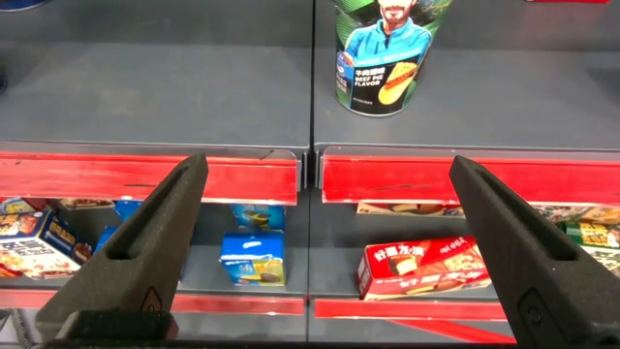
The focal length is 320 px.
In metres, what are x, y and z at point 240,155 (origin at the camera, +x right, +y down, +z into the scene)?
(-0.052, -0.013, 0.253)

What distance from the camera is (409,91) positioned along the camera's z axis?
0.259 metres

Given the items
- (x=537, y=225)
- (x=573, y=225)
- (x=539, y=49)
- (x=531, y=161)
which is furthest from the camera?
(x=573, y=225)

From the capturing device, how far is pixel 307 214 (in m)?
0.641

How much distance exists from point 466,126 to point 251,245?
13.68 inches

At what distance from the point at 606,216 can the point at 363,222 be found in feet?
1.315

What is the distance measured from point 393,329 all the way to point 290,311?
21.1 centimetres

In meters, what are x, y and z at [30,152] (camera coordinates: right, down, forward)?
(-0.217, -0.015, 0.250)

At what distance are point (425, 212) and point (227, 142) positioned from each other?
485mm

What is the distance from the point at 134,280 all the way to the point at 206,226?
0.580 m

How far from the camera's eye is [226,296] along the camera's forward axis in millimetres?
555

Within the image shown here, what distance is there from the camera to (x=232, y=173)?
0.821 feet

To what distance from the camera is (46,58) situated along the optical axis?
0.314 metres

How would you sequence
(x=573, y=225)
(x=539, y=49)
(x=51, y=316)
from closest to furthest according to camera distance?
(x=51, y=316) → (x=539, y=49) → (x=573, y=225)

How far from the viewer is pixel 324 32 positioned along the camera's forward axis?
34.0 cm

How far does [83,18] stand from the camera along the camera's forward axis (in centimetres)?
35.2

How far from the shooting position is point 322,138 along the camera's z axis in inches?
10.06

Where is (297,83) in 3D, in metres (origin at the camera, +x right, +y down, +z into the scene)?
(-0.008, -0.081, 0.293)

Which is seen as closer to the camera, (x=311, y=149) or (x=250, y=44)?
(x=311, y=149)

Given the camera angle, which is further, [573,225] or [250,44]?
[573,225]

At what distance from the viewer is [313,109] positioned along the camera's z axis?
10.96 inches

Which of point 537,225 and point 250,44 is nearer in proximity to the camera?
point 537,225

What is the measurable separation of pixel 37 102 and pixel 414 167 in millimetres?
328
